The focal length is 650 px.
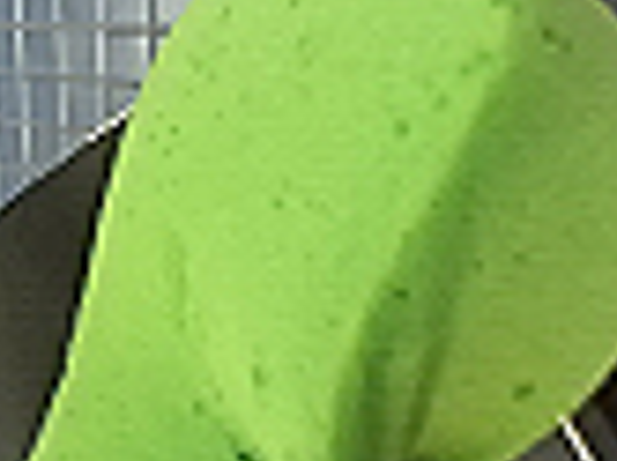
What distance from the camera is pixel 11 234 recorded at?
1.423 ft

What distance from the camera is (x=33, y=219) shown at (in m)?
0.389

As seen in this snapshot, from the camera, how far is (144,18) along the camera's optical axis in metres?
0.589

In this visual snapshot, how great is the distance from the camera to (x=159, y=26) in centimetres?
58.7

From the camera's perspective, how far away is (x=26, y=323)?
0.425 metres

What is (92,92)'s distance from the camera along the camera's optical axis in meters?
0.627

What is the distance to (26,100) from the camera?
0.651 m

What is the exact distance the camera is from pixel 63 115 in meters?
0.645

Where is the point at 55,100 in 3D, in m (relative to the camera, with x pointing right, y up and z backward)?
(-0.262, 0.135, -0.641)

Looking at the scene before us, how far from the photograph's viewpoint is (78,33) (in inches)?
24.05
